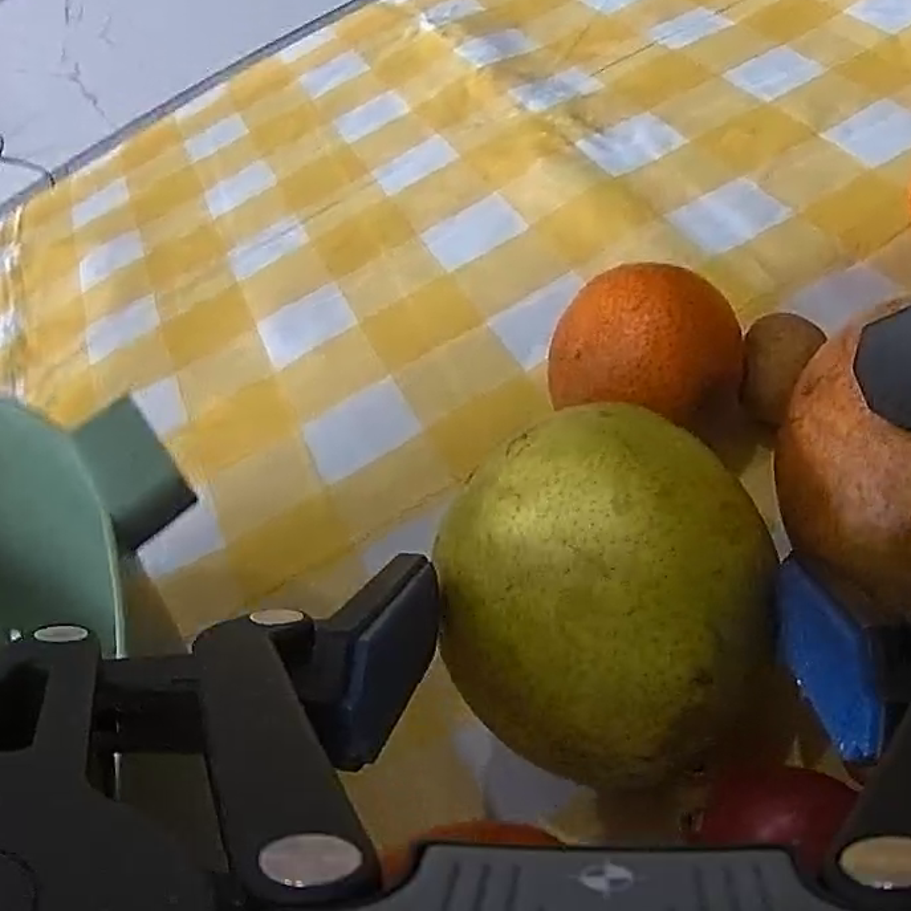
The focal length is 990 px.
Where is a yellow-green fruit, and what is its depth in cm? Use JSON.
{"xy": [602, 562], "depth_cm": 14.0}
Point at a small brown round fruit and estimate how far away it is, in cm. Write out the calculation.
Location: (780, 341)
Endpoints: (745, 408), (798, 314)
Size in pixels = √((798 − 745)² + (408 − 314)²) = 108 px
True size ≈ 2.5 cm
Depth = focal length × true size / size in pixels = 990 × 2.5 / 108 = 22.9 cm
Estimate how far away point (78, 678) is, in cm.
8.2
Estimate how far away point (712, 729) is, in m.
0.144
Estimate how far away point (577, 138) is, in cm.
34.7
